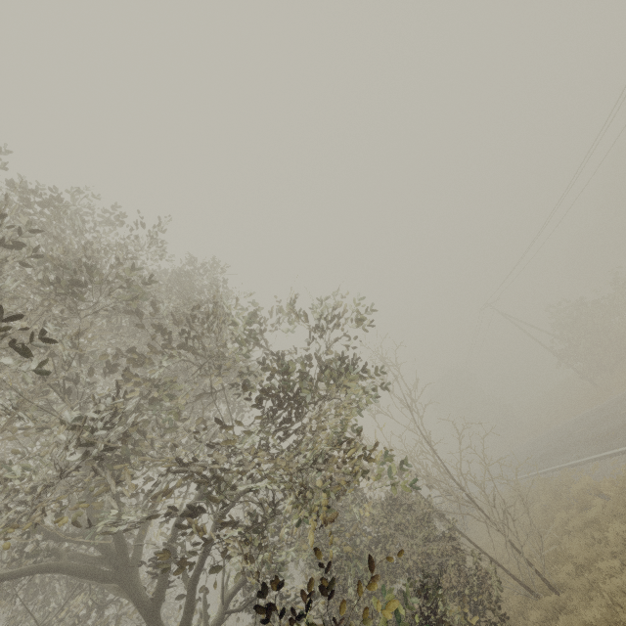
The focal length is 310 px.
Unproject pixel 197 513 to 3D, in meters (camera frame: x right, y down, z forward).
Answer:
(-1.66, 2.87, 4.49)

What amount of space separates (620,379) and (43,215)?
113 ft

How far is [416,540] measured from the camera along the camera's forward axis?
9.91 m

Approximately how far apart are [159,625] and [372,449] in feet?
17.2

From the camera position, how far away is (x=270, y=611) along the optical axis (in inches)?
122

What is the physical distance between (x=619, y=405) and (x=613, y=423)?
2.75m

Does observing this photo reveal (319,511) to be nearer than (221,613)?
Yes

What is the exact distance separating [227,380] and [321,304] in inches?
225

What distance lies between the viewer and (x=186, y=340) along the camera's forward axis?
5430 mm

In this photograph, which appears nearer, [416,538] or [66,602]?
[66,602]

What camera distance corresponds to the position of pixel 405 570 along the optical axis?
9883 millimetres

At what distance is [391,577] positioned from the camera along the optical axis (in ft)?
30.4

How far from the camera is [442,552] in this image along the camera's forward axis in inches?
389

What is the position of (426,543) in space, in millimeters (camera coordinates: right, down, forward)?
(3552, 7181, 9758)

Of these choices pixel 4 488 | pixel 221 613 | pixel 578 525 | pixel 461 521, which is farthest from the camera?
pixel 461 521

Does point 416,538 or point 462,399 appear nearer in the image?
point 416,538

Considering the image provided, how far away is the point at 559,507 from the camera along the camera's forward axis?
1305 centimetres

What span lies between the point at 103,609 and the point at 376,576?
874 centimetres

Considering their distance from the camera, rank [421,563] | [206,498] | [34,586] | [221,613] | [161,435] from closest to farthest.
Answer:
[206,498]
[161,435]
[221,613]
[34,586]
[421,563]

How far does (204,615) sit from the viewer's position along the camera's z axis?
6164 millimetres
